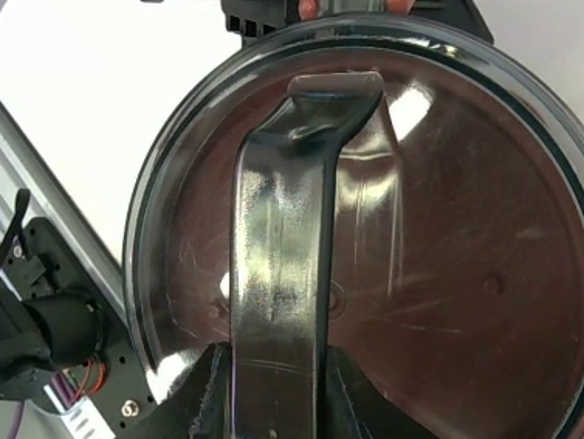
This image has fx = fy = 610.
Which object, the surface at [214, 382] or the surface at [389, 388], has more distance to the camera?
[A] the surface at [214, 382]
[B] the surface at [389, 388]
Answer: B
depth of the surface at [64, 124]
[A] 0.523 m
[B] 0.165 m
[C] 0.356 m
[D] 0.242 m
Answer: A
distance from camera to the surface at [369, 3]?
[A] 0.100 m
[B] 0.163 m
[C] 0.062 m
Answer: B
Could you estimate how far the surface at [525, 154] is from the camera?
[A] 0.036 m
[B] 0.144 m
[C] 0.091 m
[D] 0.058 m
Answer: B
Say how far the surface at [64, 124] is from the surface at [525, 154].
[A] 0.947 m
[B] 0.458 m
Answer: B
